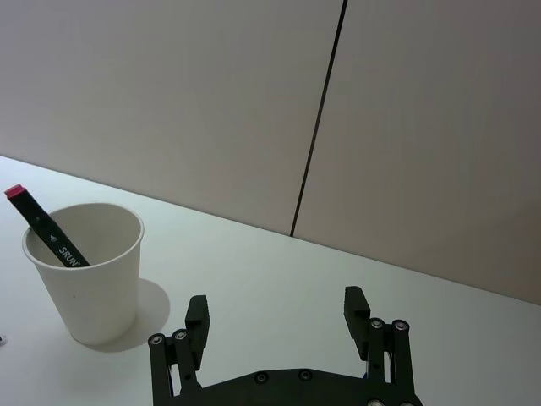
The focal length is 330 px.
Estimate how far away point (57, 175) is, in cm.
53.2
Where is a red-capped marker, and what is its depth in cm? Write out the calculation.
Location: (53, 231)
Endpoints: (38, 235), (54, 222)
Span in the image = √((54 − 38)² + (235 − 222)²) = 21 px
Actual span ≈ 1.5 cm
Distance = focal length × actual span / span in the image = 330 × 1.5 / 21 = 23.6 cm
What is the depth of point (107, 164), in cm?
51.1
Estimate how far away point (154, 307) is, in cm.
36.6
